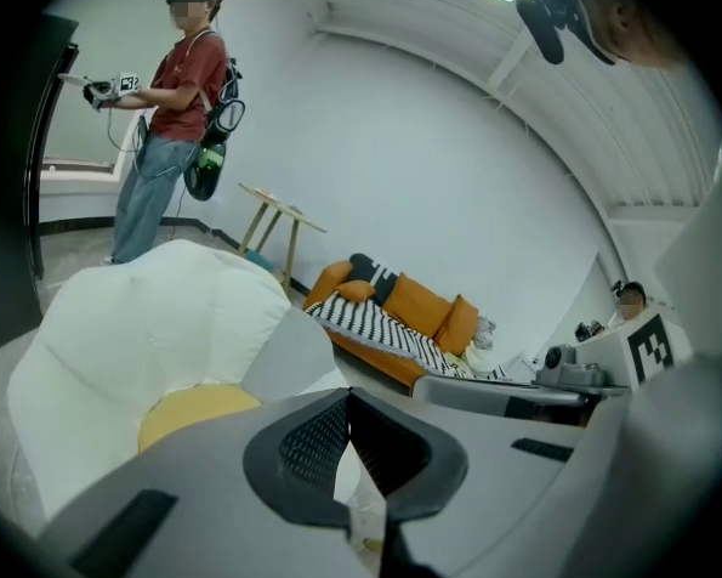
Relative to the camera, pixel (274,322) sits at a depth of 53.2 cm.
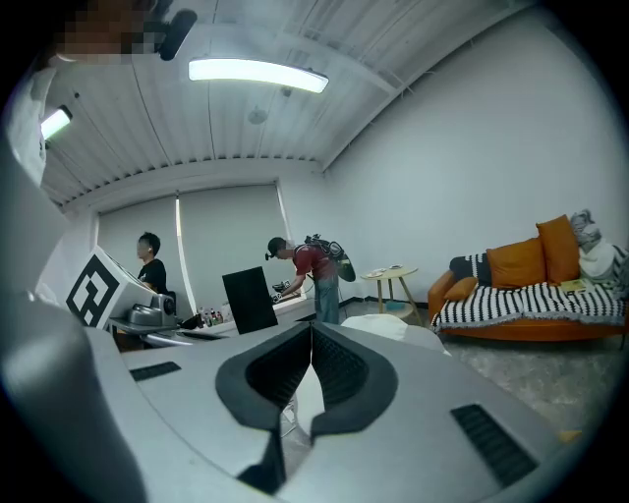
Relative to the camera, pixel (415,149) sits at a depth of 135.9 cm.
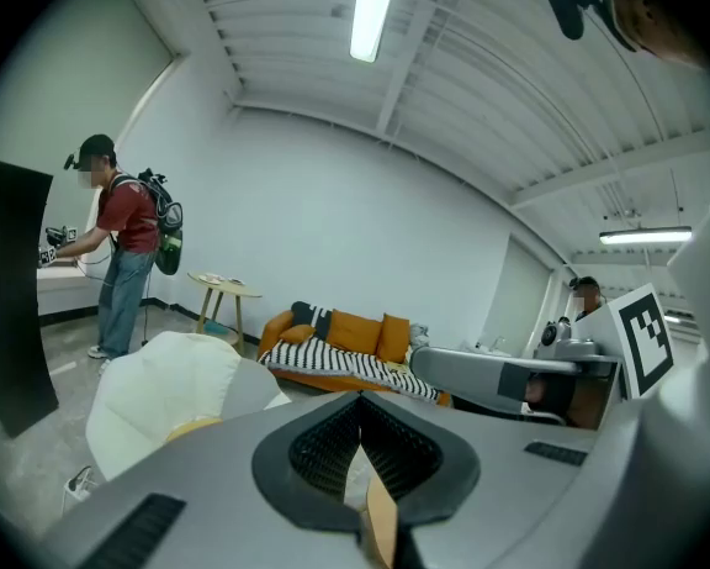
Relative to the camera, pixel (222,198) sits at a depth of 179.0 cm.
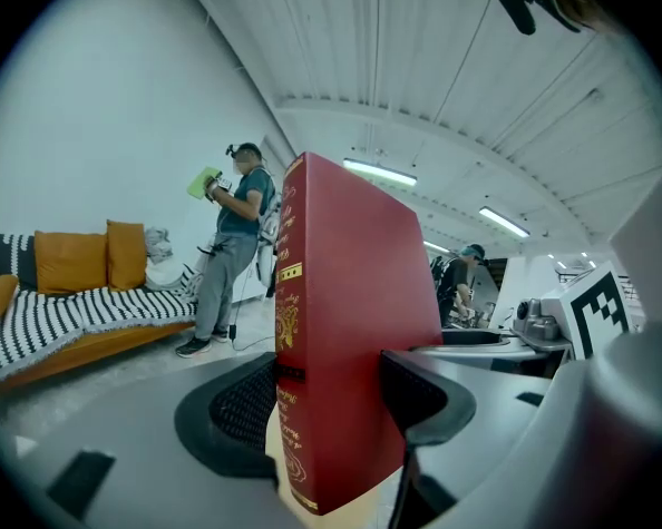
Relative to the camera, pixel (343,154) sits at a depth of 263.1 cm.
